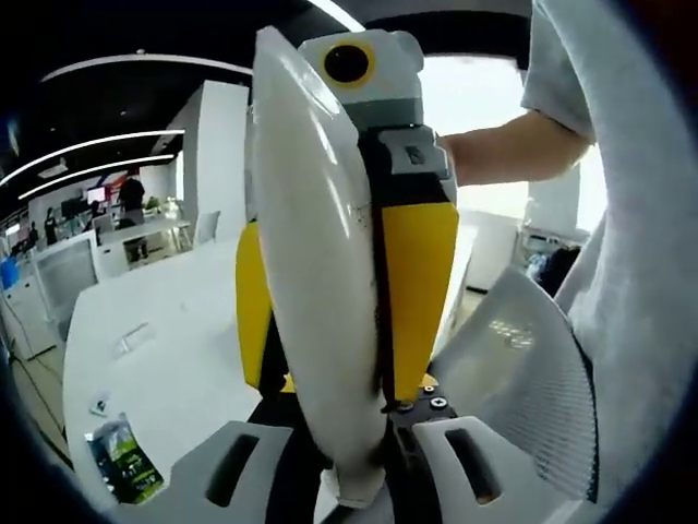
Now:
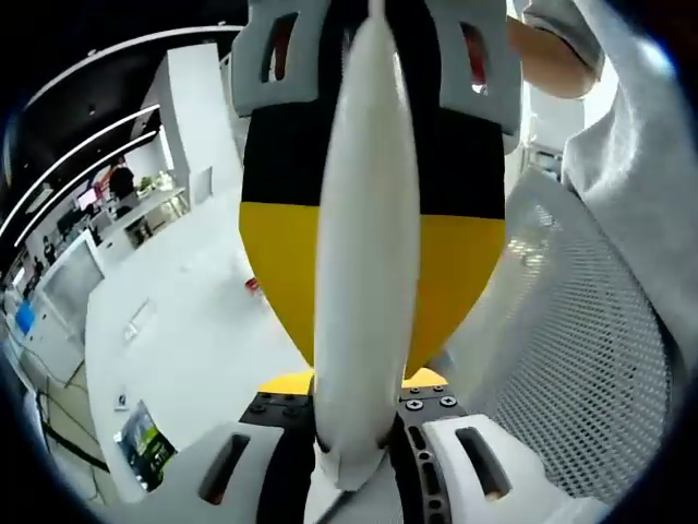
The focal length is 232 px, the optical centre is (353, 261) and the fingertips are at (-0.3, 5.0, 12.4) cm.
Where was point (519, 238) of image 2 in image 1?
[503, 320]
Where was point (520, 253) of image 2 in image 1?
[505, 334]
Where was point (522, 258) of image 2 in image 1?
[508, 337]
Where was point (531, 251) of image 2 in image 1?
[516, 332]
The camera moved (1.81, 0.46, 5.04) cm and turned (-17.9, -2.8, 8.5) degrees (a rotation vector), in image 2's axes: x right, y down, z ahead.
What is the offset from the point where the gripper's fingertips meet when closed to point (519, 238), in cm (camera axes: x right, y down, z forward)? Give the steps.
Same point in image 1: (503, 320)
Lens distortion: too large to triangulate
Depth by eye ≈ 21.1 cm
Right of the camera ≈ 18.7 cm
Down from the camera ≈ -2.6 cm
From the fingertips = (right, down, depth) - fingertips = (18.7, -2.6, 21.1) - (-0.3, 5.0, 12.4) = (19.0, -7.6, 8.7) cm
Between the fingers? no
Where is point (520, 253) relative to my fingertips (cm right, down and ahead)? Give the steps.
Same point in image 1: (505, 334)
Lens distortion: too large to triangulate
Depth by eye ≈ 20.9 cm
Right of the camera ≈ 18.6 cm
Down from the camera ≈ -0.9 cm
From the fingertips = (right, down, depth) - fingertips = (18.6, -0.9, 20.9) - (-0.3, 5.0, 12.4) = (18.9, -5.9, 8.5) cm
Between the fingers? no
